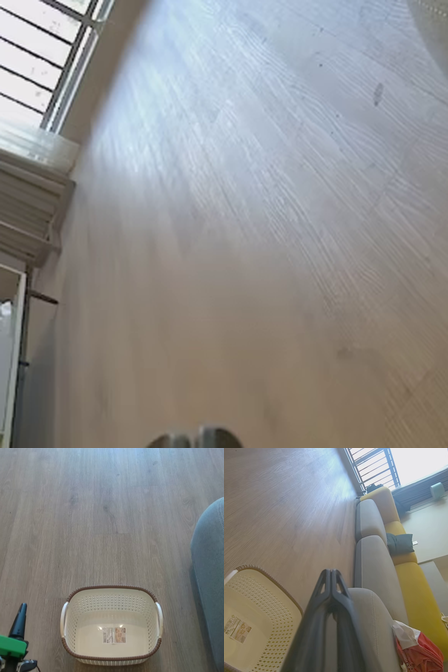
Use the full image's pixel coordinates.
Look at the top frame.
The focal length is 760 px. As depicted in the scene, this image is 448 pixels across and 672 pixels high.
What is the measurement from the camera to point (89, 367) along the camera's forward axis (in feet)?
6.642

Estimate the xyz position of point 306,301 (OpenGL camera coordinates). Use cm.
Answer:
(11.7, -11.3, -108.7)

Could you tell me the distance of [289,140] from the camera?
1.378m

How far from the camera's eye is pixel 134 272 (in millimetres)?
1979

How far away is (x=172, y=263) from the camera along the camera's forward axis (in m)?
1.714

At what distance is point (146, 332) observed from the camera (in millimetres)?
1713

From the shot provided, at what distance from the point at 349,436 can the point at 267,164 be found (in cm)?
66.9

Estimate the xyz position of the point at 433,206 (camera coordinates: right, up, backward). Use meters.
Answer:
(0.244, 0.018, -0.908)

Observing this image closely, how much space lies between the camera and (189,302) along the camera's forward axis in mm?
1523

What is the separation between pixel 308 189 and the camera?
1227 millimetres

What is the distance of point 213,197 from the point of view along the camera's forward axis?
1646 mm

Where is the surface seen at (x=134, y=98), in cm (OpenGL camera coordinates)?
(-33.4, 45.3, -285.7)

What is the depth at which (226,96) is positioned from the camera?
1834 millimetres

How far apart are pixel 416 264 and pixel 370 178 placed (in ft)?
0.682
